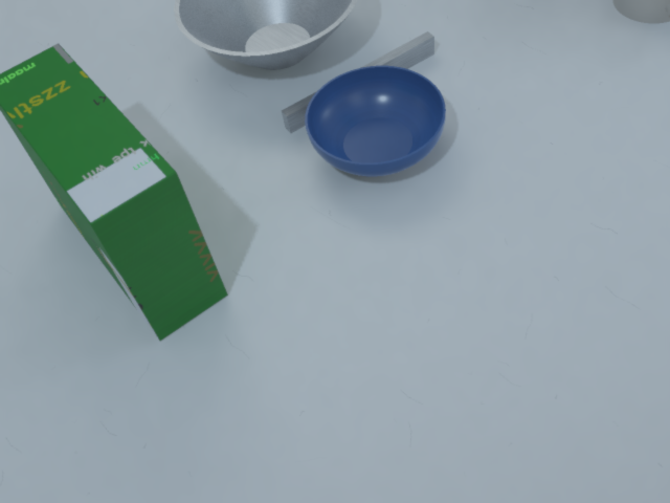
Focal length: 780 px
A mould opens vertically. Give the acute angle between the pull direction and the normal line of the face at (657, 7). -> Around 83°.
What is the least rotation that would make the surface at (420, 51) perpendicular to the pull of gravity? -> Around 90°.
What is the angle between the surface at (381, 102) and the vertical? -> Around 54°.
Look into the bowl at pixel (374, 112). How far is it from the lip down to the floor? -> Around 3 centimetres.
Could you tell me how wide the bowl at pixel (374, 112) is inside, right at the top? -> Around 10 centimetres.
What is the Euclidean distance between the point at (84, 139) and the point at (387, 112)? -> Around 25 centimetres.
